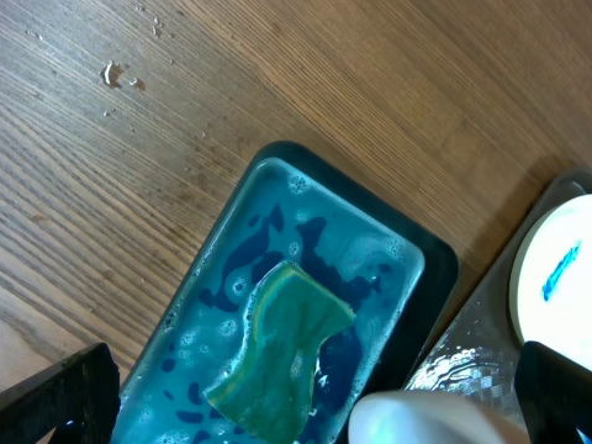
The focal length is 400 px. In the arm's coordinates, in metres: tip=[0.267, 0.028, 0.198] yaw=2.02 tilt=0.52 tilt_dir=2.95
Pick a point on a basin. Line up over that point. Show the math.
Basin: at (218, 267)
Going straight down, the gripper lands at: (224, 255)
Offset right in the image ~ -0.004 m
Offset up in the image ~ -0.008 m
Image right, in the arm's axes = (cos(yaw), sin(yaw)) = (cos(2.02), sin(2.02)) = (-0.434, 0.901)
Image up, in the arm's axes = (-sin(yaw), cos(yaw)) = (-0.901, -0.434)
Move = offset right * image right + offset up * image up = -0.004 * (-0.434, 0.901) + (-0.008) * (-0.901, -0.434) = (0.009, 0.000) m
Goal = tip + move = (0.267, 0.028) + (0.009, 0.000) = (0.276, 0.028) m
Distance to move = sqrt(0.009**2 + 0.000**2) = 0.009 m
Lined up before the move (within 0.02 m)? 0.009 < 0.02, so yes
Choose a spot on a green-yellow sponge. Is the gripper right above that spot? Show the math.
Green-yellow sponge: at (280, 352)
Going straight down, the gripper lands at: (224, 255)
Offset right in the image ~ 0.037 m
Offset up in the image ~ -0.067 m
Image right, in the arm's axes = (cos(yaw), sin(yaw)) = (cos(2.02), sin(2.02)) = (-0.434, 0.901)
Image up, in the arm's axes = (-sin(yaw), cos(yaw)) = (-0.901, -0.434)
Move = offset right * image right + offset up * image up = 0.037 * (-0.434, 0.901) + (-0.067) * (-0.901, -0.434) = (0.044, 0.062) m
Goal = tip + move = (0.267, 0.028) + (0.044, 0.062) = (0.311, 0.090) m
Distance to move = sqrt(0.044**2 + 0.062**2) = 0.076 m
Lined up (within 0.02 m)? 0.076 >= 0.02, so no
